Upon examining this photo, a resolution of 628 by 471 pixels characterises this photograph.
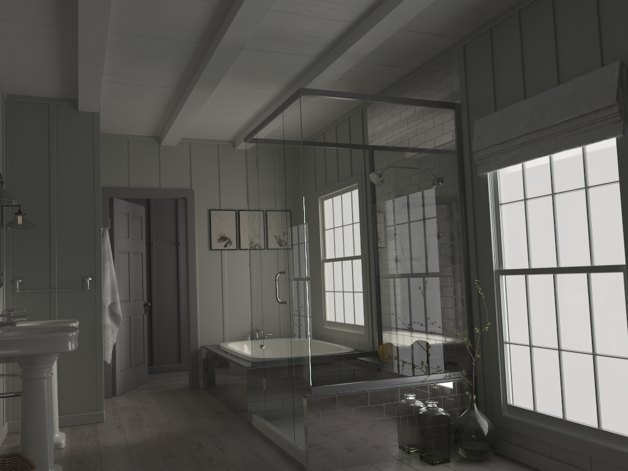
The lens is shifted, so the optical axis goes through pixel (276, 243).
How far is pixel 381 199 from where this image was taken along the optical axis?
357cm

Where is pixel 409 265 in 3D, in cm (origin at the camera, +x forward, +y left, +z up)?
(360, -89, -14)

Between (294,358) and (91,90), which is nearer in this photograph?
(294,358)

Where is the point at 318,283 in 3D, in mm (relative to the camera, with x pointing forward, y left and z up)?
(3370, -264, -246)

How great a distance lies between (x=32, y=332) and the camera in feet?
11.3

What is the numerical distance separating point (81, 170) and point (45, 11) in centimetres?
172

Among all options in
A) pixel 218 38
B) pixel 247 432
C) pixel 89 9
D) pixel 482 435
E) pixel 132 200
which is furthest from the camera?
pixel 132 200

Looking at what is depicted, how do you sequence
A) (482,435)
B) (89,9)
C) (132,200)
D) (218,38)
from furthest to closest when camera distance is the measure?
(132,200), (218,38), (482,435), (89,9)

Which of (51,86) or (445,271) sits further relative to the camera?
(51,86)

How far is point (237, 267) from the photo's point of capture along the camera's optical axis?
244 inches

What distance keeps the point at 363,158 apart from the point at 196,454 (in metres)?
2.28

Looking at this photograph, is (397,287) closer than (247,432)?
Yes

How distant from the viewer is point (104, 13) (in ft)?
10.0

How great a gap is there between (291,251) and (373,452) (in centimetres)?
136

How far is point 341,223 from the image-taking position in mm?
3456

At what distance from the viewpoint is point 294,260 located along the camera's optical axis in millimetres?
3533

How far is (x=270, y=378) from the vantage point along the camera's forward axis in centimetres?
400

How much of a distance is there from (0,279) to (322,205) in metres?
2.50

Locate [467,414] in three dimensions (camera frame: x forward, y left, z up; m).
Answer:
(3.38, -1.19, -1.06)

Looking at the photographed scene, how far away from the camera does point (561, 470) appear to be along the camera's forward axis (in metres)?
3.01

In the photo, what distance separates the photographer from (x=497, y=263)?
3.51 metres

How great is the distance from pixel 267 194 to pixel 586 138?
6.80ft

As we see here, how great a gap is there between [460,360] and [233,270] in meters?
3.07
